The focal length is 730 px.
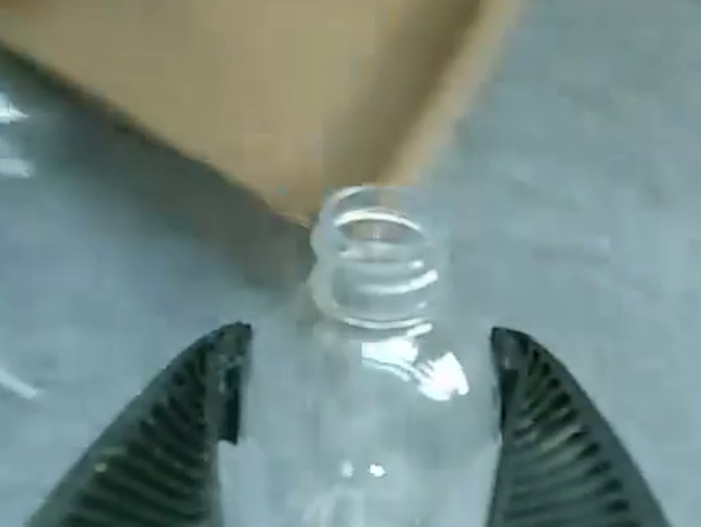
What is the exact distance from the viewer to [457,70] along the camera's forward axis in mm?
225

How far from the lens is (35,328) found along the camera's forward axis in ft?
0.821

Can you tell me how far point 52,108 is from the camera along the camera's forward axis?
25.5 cm

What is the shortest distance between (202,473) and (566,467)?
0.150 feet

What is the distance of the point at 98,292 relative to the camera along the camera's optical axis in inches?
9.94

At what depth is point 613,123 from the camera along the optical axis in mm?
271

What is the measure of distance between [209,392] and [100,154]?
0.552ft

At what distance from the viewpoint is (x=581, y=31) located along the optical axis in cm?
27.3

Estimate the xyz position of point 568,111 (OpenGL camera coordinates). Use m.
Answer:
(0.082, 0.057, -0.270)

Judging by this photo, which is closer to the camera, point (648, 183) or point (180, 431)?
point (180, 431)

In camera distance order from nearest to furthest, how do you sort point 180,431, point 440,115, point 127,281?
point 180,431
point 440,115
point 127,281

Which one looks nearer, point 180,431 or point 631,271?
point 180,431

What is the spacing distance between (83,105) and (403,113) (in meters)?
0.111

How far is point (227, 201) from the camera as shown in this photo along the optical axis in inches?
10.14

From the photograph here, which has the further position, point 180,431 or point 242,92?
point 242,92

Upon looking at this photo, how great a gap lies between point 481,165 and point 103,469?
20.1 cm

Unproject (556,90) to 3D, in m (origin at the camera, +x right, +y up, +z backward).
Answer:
(0.078, 0.065, -0.271)

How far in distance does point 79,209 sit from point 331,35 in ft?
0.350

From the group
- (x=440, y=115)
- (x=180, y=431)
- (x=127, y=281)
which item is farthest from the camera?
(x=127, y=281)

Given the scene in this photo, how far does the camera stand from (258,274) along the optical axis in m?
0.257

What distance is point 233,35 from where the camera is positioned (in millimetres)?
260

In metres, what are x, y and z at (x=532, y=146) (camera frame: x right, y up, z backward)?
(0.068, 0.044, -0.268)

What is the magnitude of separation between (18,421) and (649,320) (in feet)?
0.718
